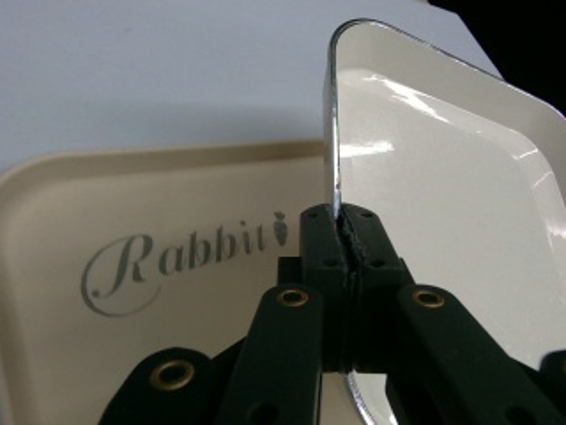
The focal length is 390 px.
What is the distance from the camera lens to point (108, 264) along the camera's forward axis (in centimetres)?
16.3

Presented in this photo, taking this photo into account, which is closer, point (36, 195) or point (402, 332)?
point (402, 332)

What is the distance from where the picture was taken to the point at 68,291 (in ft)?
0.50

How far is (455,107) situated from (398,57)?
0.140 feet

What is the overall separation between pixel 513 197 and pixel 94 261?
0.19 meters

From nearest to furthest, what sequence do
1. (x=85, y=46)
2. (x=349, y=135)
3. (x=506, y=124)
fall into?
(x=349, y=135), (x=506, y=124), (x=85, y=46)

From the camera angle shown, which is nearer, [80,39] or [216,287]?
[216,287]

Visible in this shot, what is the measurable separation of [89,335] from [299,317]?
0.12m

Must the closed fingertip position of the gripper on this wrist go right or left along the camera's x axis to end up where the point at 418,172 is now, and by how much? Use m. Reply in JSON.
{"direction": "right", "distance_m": 0.042}

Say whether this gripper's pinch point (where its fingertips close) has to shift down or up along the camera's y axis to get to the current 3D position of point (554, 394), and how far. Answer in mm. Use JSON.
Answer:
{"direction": "down", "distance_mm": 18}

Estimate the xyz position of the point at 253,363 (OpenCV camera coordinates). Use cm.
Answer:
(-0.4, 2.2, 5.5)

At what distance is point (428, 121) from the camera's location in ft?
0.58

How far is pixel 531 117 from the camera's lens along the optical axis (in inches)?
7.54

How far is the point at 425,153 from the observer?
0.17 metres

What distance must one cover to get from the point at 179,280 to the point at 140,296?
0.058ft

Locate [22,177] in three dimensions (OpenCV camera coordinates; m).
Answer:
(-0.101, -0.013, 0.153)

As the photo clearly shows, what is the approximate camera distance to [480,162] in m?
0.18

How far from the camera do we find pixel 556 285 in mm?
163

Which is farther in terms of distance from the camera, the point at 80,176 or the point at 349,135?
the point at 80,176

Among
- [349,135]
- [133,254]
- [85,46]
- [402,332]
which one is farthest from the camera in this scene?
[85,46]

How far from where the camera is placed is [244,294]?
0.18 meters

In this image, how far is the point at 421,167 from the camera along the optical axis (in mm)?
161

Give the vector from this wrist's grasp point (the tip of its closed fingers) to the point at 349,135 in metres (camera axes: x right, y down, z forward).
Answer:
(0.010, -0.038, 0.036)

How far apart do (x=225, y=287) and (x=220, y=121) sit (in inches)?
4.21

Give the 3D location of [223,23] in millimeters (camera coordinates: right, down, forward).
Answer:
(-43, -139, 285)

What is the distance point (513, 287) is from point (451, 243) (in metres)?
0.03

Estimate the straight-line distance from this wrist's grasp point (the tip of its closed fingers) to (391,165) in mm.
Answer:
57
